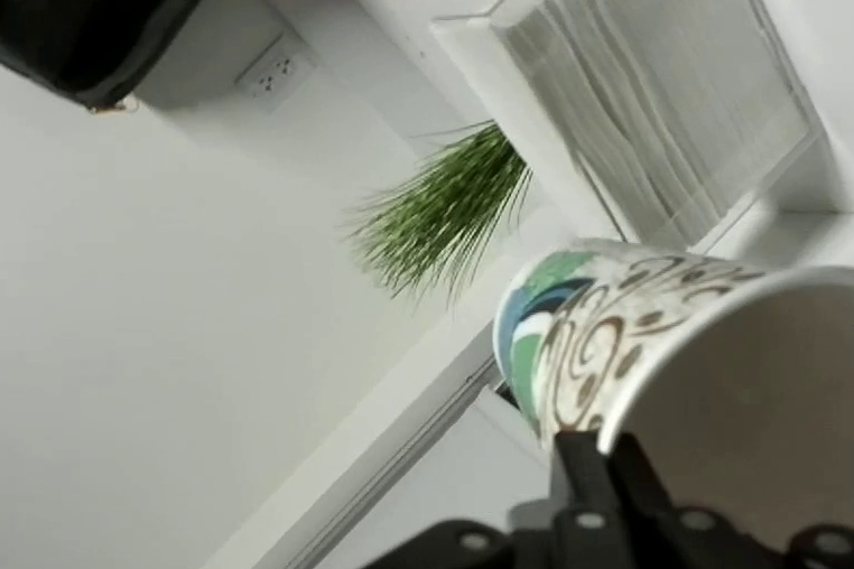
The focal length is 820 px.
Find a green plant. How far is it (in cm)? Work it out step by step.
Position in the image: (430, 220)
Opposite edges: (416, 175), (478, 261)
Apparent span = √((478 − 416)² + (261 − 175)²) = 106 px
Real span ≈ 12.5 cm
Distance = focal length × real span / apparent span = 820 × 12.5 / 106 = 96.7 cm
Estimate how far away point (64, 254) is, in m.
1.218
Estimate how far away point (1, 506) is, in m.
1.262
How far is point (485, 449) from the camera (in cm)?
111.5
